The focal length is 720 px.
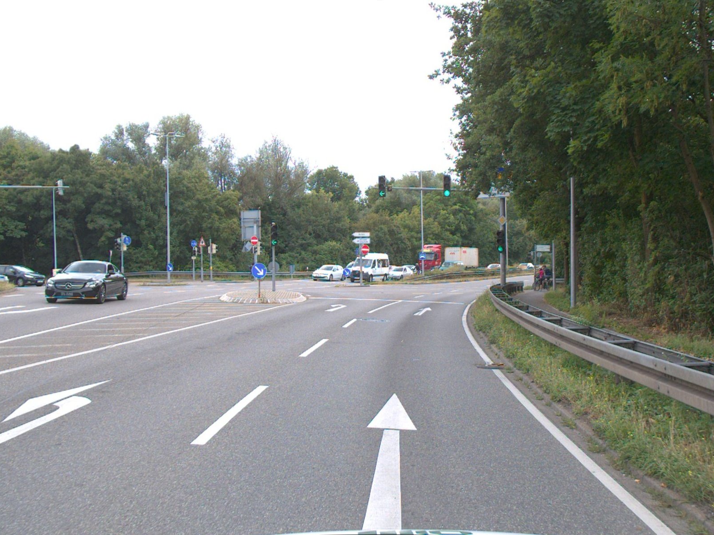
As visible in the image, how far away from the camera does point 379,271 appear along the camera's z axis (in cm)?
6856

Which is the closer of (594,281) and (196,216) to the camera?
(594,281)

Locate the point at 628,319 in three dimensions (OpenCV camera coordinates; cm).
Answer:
(712, 131, 1873)

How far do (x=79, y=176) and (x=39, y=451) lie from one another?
75.5m

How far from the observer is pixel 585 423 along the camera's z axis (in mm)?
7220

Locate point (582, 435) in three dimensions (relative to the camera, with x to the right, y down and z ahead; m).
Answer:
(2.14, 1.53, 6.81)

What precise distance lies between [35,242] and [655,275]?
241 feet

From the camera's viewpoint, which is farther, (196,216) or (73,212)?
(196,216)

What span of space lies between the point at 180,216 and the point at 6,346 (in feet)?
210

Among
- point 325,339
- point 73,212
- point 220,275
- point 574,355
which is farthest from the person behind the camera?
point 220,275

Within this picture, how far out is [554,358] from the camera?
10222 millimetres

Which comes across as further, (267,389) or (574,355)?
(574,355)

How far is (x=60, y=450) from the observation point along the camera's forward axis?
18.8 feet

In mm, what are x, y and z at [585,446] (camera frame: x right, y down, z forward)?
(2021, 1507, 6322)

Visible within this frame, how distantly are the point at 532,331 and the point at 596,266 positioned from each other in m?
12.1

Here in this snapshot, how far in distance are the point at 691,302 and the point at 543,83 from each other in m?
6.80

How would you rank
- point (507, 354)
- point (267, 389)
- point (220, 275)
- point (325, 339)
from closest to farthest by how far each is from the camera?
point (267, 389), point (507, 354), point (325, 339), point (220, 275)

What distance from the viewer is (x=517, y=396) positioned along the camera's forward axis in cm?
879

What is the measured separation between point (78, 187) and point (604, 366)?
7075 cm

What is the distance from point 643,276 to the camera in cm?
1819

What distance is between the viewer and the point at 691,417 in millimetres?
6029

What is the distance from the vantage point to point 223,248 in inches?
3086

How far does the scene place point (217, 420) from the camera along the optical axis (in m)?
6.98
